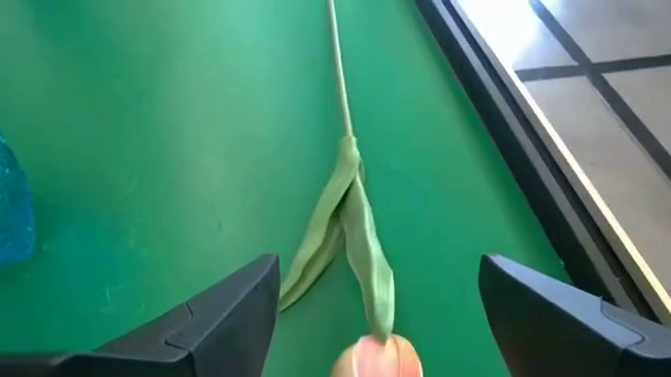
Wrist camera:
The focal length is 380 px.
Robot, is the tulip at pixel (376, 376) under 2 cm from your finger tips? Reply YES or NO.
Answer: NO.
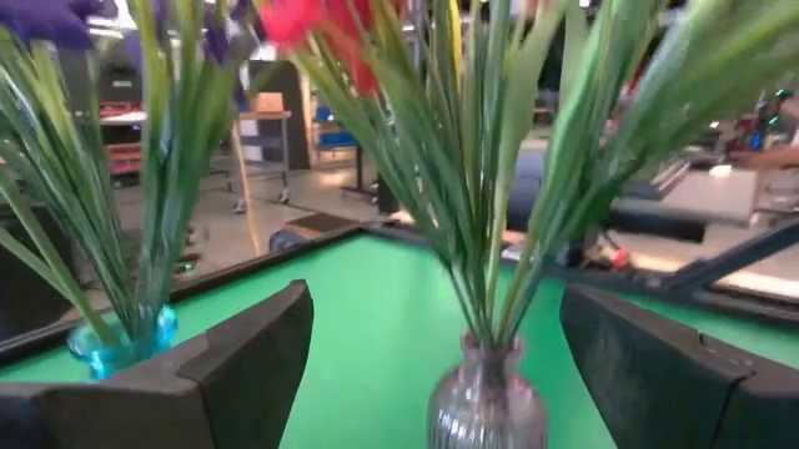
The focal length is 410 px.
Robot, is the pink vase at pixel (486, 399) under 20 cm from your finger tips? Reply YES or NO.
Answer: YES.
